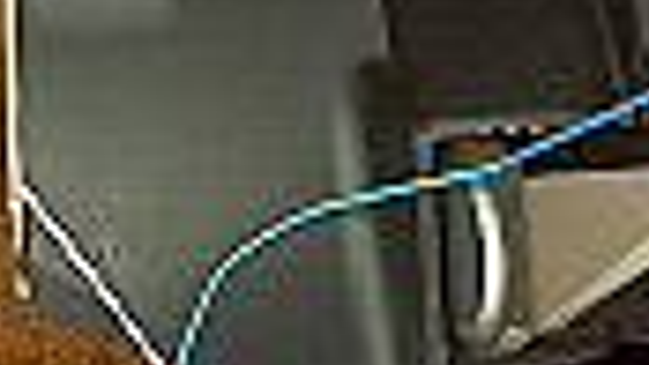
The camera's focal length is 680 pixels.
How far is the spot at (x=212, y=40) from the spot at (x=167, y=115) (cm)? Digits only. 5.3
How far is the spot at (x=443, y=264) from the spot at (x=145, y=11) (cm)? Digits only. 23.9
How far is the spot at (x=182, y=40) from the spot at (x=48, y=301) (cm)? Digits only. 17.1
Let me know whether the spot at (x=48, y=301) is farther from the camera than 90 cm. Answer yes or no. no
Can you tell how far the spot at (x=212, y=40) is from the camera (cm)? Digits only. 41.2
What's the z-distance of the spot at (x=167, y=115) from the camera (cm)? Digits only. 40.4
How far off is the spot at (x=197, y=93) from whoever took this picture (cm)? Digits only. 40.7
